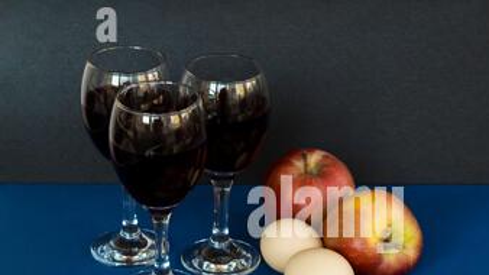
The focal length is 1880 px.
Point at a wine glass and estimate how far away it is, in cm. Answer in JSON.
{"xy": [158, 178], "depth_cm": 125.7}
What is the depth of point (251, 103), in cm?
132.9
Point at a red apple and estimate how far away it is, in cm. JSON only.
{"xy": [375, 235], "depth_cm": 136.9}
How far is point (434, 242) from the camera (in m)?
1.425
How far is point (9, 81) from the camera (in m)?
1.447
